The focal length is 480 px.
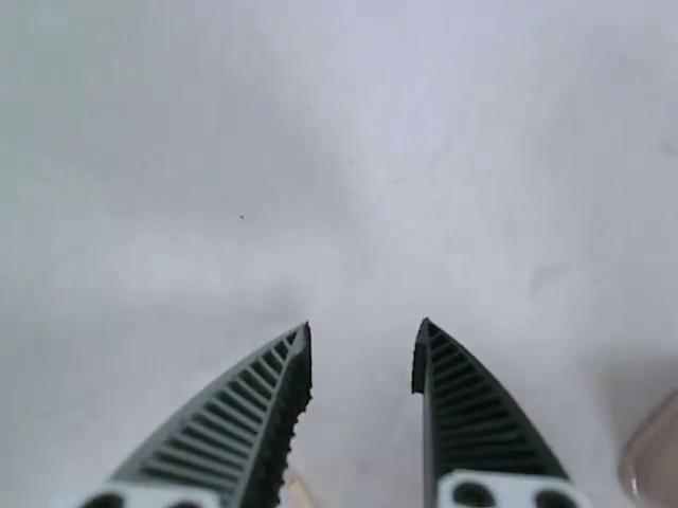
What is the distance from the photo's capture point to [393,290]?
0.546 feet

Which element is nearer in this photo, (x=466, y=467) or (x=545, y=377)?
(x=466, y=467)

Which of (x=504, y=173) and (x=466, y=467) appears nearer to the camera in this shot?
(x=466, y=467)

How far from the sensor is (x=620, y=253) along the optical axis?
172 mm

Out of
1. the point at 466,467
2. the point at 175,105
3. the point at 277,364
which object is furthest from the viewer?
the point at 175,105

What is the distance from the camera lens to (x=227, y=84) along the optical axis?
155 millimetres

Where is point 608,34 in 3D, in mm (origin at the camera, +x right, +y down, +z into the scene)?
(94, -76, 165)

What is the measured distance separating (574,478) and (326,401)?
0.098 m

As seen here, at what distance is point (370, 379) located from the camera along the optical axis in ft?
0.553

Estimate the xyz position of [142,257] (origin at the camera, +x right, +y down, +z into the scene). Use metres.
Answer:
(-0.064, 0.001, 0.158)

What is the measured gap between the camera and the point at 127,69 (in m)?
0.153

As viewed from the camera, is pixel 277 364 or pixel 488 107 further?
pixel 488 107

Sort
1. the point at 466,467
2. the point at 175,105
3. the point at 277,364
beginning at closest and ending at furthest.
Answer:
the point at 466,467 → the point at 277,364 → the point at 175,105

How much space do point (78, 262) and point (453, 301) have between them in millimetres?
127

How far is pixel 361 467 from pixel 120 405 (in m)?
0.086

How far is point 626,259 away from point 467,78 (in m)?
0.086

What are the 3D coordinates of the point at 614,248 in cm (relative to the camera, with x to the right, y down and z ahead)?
(10.0, -0.3, 17.2)

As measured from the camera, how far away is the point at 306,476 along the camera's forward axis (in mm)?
170

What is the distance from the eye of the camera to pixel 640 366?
0.581ft

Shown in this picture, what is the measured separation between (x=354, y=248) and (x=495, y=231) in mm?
50

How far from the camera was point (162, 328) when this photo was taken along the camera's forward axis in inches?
6.33

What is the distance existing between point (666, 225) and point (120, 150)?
19.1cm

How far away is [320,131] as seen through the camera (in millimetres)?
159
